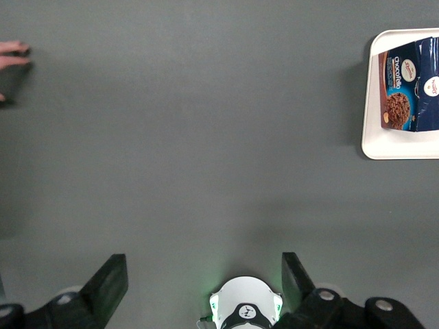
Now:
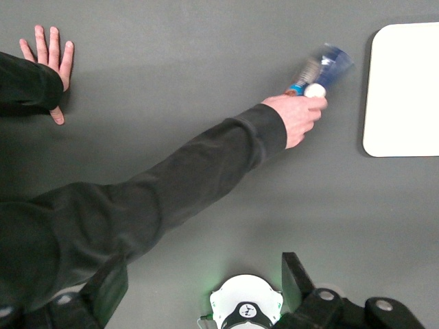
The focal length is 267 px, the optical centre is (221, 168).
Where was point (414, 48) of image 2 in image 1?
out of view
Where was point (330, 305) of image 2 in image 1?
on the gripper
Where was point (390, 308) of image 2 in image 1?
on the gripper
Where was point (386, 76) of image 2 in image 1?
out of view
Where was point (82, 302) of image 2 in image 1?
on the gripper
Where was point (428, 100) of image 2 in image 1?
out of view
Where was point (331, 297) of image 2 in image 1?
on the gripper
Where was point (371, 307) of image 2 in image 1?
on the gripper
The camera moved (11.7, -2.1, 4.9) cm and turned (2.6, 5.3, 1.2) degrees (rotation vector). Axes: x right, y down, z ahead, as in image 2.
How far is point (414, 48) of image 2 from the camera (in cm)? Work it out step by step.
Match in image 1: out of view, so can't triangulate
Depth by eye ~ 46.1 cm
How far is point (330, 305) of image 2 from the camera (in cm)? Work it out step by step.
Match in image 1: it moves with the camera, so can't triangulate
Depth by eye ~ 9.6 cm
